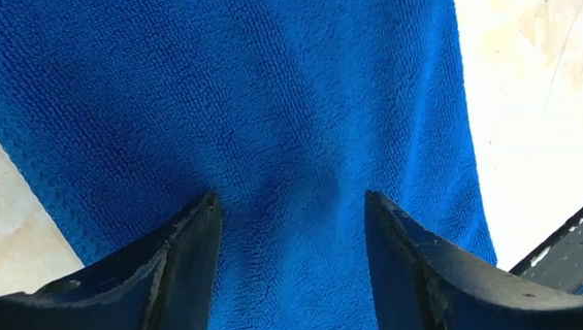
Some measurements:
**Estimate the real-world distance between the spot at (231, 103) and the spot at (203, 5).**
1.2 in

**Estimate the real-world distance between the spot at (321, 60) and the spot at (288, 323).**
4.2 in

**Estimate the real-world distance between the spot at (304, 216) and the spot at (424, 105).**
2.6 in

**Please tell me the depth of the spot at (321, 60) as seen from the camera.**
6.1 in

